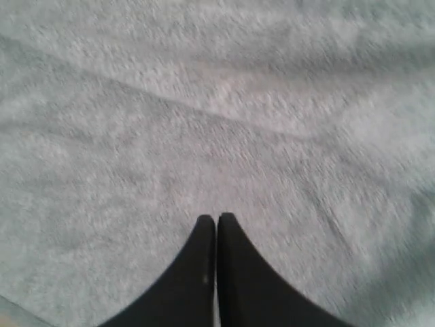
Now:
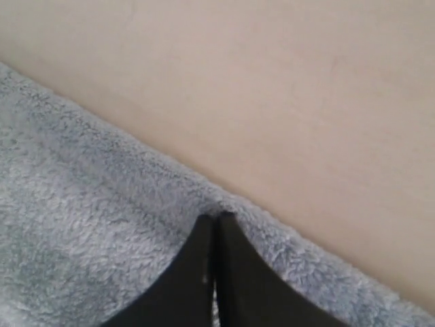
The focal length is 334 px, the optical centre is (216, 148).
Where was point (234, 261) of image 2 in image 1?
on the gripper
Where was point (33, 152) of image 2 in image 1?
out of view
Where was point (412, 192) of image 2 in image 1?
out of view
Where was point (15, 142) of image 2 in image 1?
out of view
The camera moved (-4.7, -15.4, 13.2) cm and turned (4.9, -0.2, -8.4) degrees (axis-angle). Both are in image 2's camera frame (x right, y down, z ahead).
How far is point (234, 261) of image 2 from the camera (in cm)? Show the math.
In image 1: it moves with the camera, so can't triangulate
Depth ≈ 8.5 cm
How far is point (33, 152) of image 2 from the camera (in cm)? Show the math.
In image 1: out of view, so can't triangulate
Depth ≈ 13.9 cm
